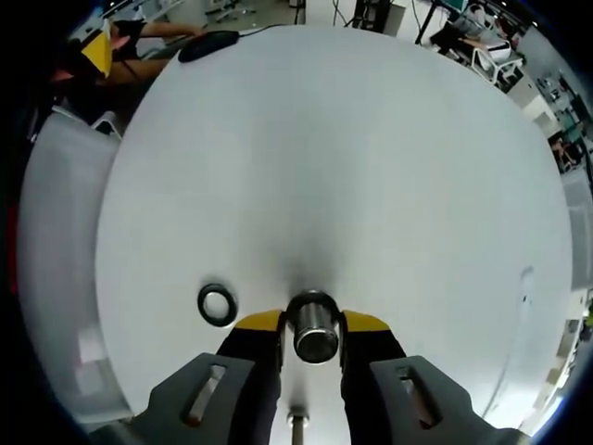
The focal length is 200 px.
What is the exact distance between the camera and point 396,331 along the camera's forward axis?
0.13 metres

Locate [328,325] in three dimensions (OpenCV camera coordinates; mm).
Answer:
(10, 43, 77)

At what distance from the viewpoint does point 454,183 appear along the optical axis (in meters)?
0.15

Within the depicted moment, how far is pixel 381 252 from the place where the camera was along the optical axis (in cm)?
14.0

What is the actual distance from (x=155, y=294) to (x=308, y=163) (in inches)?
7.07

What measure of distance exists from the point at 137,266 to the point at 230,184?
126mm

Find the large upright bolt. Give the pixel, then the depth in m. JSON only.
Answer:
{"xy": [316, 339], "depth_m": 0.070}

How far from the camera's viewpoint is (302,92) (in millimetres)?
172

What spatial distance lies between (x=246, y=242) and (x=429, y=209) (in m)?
0.15

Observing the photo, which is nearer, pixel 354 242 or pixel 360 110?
pixel 354 242

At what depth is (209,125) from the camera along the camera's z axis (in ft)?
0.54

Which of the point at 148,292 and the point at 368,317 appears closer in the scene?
the point at 368,317

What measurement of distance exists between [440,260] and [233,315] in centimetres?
17.4

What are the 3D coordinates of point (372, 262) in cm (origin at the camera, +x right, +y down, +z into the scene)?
(5.1, 2.7, 13.9)

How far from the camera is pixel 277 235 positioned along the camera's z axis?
143 mm

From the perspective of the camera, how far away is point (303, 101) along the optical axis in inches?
6.64

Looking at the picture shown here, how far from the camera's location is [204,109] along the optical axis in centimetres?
17.0

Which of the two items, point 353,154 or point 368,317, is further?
point 353,154
